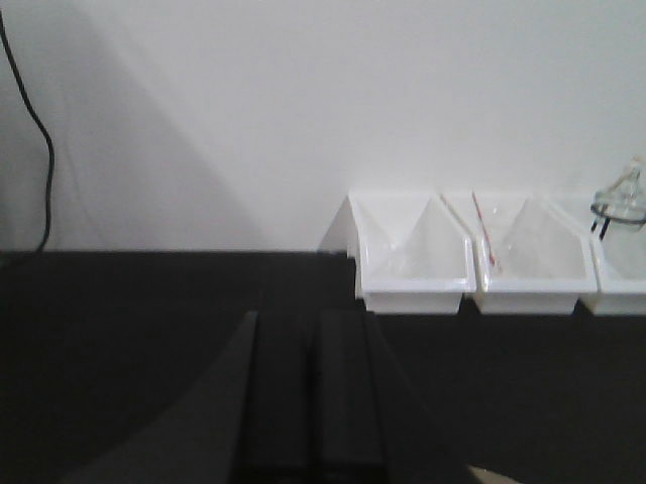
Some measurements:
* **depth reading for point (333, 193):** 0.859 m
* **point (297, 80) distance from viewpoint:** 0.786 m
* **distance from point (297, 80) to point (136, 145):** 0.283 m
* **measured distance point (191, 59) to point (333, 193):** 0.311 m
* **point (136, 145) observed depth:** 0.821 m
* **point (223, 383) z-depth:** 0.086 m
